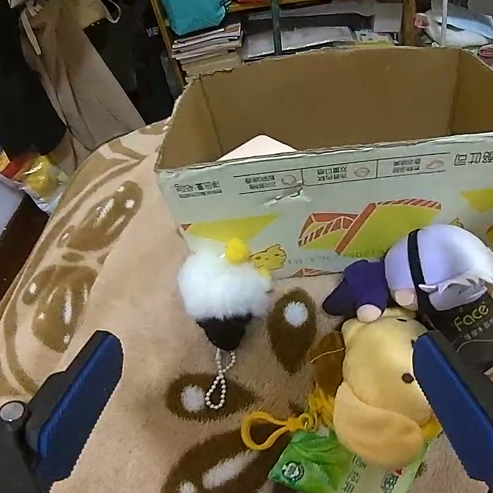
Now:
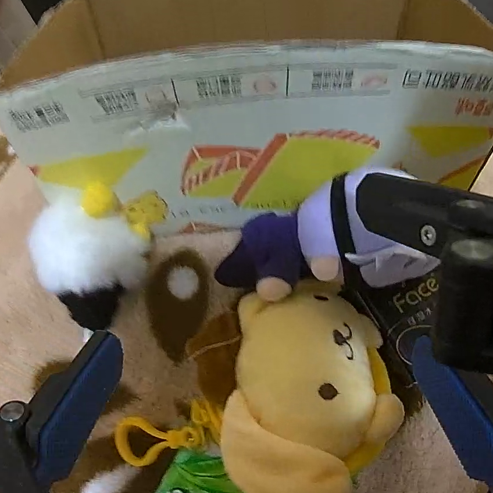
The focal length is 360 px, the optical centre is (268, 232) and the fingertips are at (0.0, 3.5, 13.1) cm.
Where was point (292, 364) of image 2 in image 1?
[385, 359]
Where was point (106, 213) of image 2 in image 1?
[242, 260]
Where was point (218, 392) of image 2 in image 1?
[331, 383]
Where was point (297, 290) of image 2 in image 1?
[384, 315]
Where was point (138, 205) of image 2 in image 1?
[263, 255]
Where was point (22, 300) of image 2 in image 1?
[160, 326]
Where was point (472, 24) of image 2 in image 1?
out of view
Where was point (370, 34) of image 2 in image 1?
[431, 111]
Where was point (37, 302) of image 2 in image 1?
[172, 328]
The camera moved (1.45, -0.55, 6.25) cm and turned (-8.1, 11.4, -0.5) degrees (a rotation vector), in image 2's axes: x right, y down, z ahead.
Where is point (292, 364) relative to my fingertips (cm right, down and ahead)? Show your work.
In image 1: (385, 359)
Lens distortion: too large to triangulate
Estimated depth ≈ 11.7 cm
Right of the camera ≈ 0.8 cm
Down from the camera ≈ 4.5 cm
From the fingertips = (right, down, depth) - fingertips = (0.8, 4.5, 11.7) - (0.0, 3.5, 13.1) = (0.8, 1.0, -1.4) cm
Is that point where the fingertips would close? yes
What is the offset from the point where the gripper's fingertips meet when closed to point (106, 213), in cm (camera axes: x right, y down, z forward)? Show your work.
In image 1: (242, 260)
Lens distortion: too large to triangulate
Estimated depth ≈ 15.2 cm
Right of the camera ≈ -7.4 cm
Down from the camera ≈ -0.8 cm
From the fingertips = (right, down, depth) - fingertips = (-7.4, -0.8, 15.2) - (0.0, 3.5, 13.1) = (-7.4, -4.3, 2.1) cm
Is that point where the fingertips would close? no
